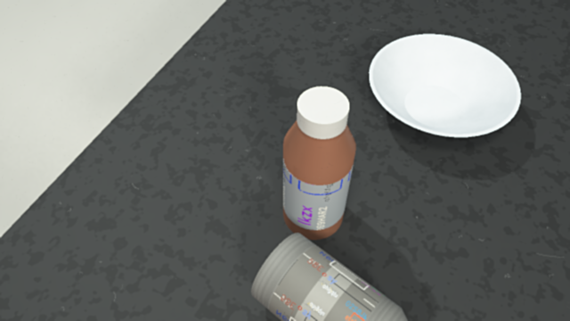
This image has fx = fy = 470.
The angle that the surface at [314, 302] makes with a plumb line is 62 deg.
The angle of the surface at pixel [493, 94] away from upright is 49 deg.
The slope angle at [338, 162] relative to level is 67 deg.
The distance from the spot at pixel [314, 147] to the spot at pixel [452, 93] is 224mm.
